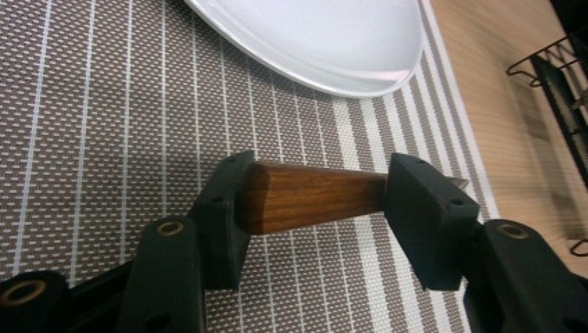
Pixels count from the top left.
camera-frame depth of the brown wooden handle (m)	0.082
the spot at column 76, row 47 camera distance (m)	0.108
